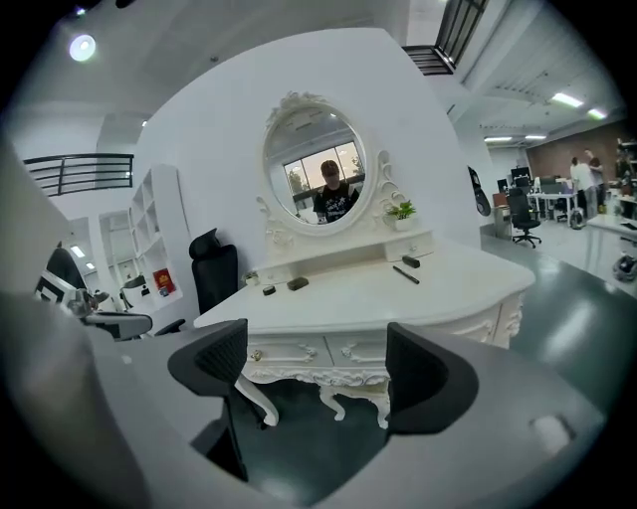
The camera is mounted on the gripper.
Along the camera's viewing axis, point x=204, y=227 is 101.0 centimeters out.
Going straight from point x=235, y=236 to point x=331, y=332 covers 89.1 centimeters.
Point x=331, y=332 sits 27.4 centimeters from the camera.
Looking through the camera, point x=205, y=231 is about 101.7 centimeters away.
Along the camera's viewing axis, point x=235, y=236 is 91.6 centimeters out.
